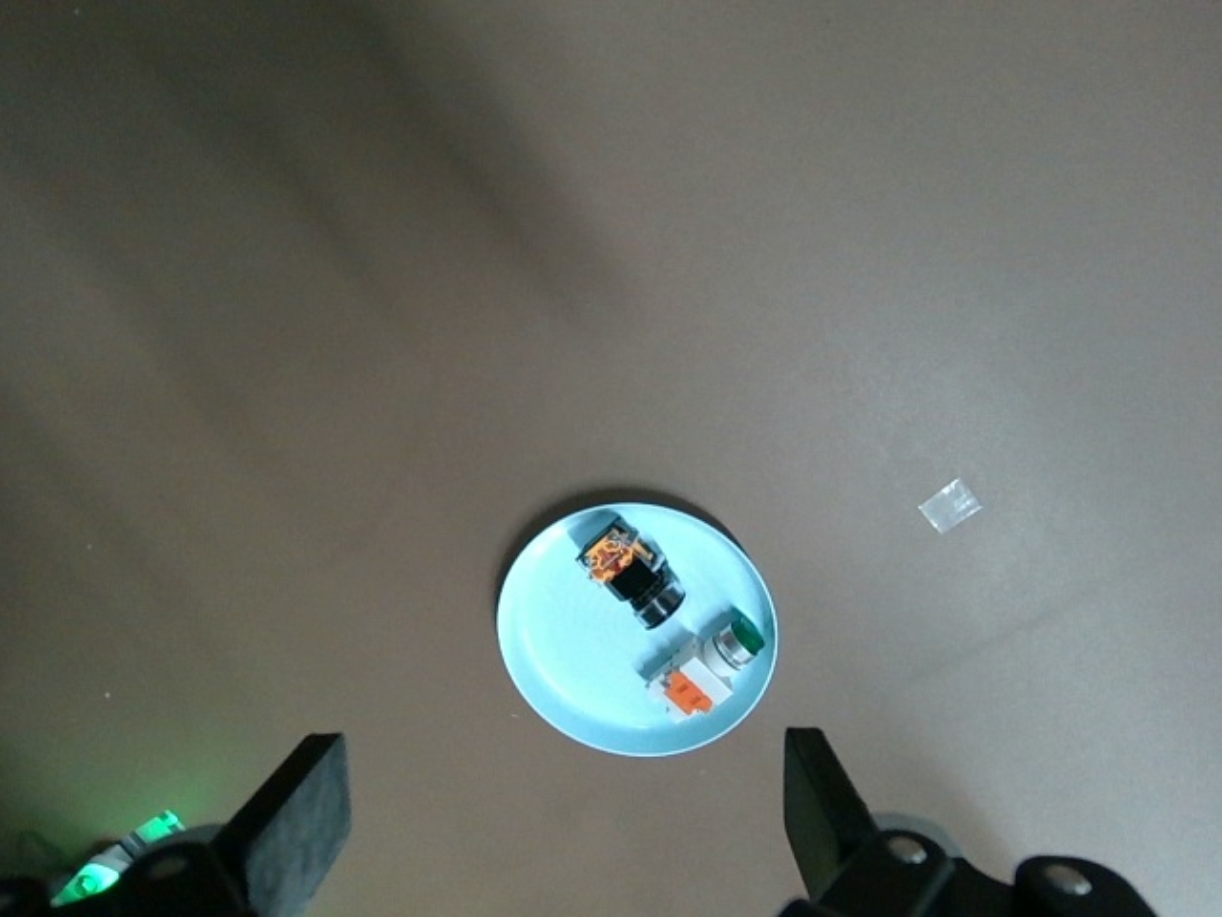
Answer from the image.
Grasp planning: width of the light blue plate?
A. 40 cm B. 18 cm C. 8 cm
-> B
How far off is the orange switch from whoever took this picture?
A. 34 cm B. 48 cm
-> B
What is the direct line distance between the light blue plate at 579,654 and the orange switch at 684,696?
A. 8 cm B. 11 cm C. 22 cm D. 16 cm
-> A
